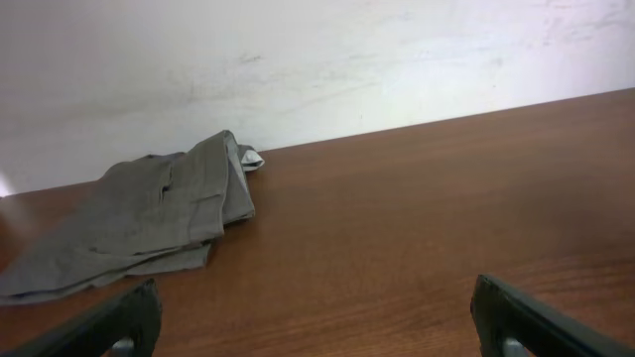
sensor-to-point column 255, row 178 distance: 53cm
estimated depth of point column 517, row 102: 64cm
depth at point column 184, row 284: 35cm
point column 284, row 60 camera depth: 55cm
